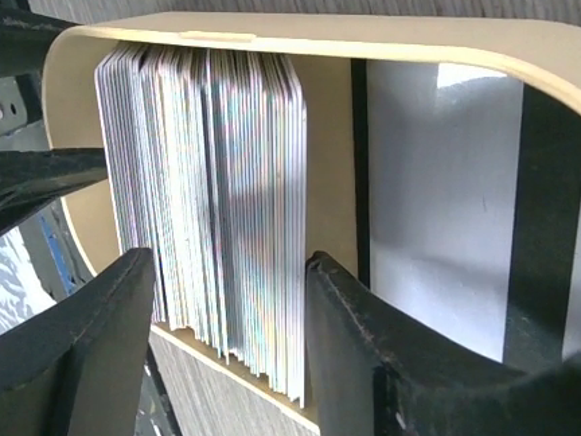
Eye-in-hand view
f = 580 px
**Question:** Depth reading at the point at x=553, y=279? [centimetres]
**Answer:** 12.8 centimeters

**Question:** Camera-to-point at x=22, y=370 range? [centimetres]
**Answer:** 7.0 centimeters

**Question:** Where along the depth axis is the point at x=355, y=195, counting from the camera? [centimetres]
**Answer:** 15.9 centimeters

**Question:** The point at x=385, y=398 is how far from the camera? [centimetres]
**Answer:** 7.2 centimeters

